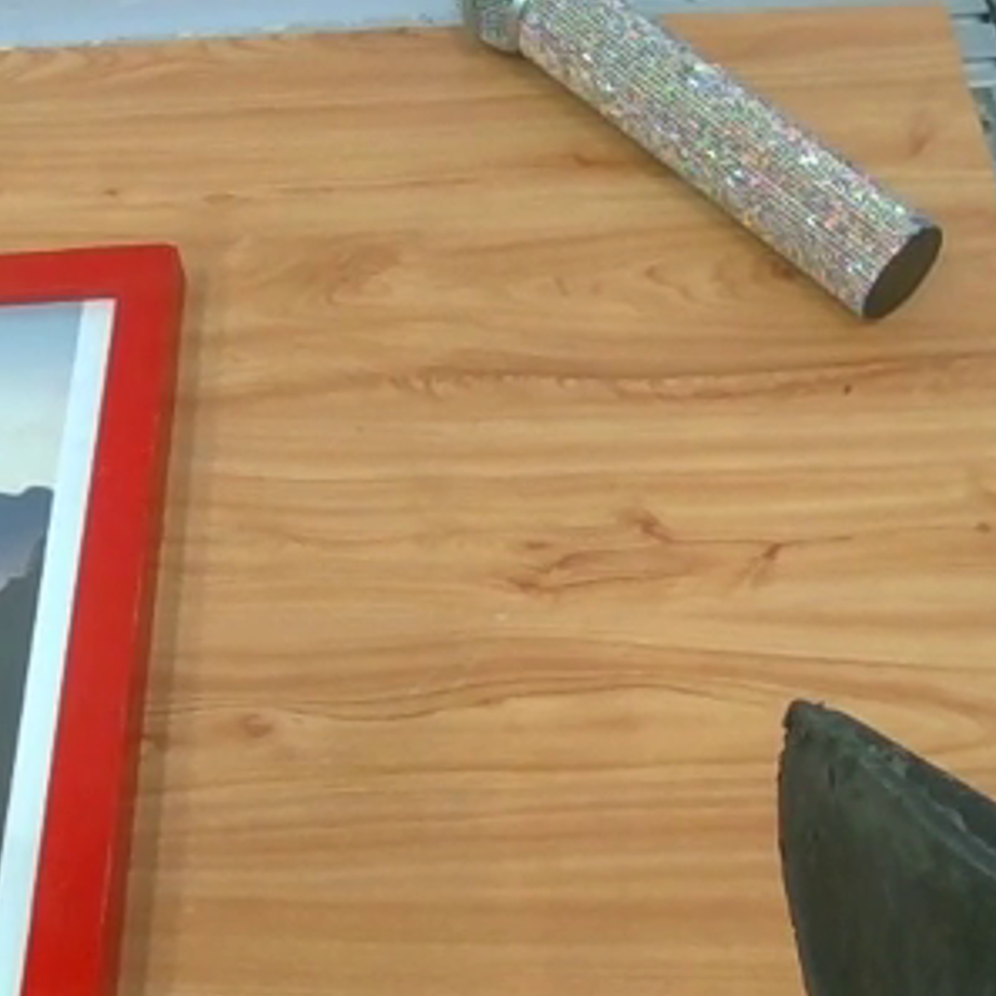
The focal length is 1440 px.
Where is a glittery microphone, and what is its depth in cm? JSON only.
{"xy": [705, 108], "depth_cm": 51.7}
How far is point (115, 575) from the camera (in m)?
0.456
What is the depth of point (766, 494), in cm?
46.8
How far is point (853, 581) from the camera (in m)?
0.447
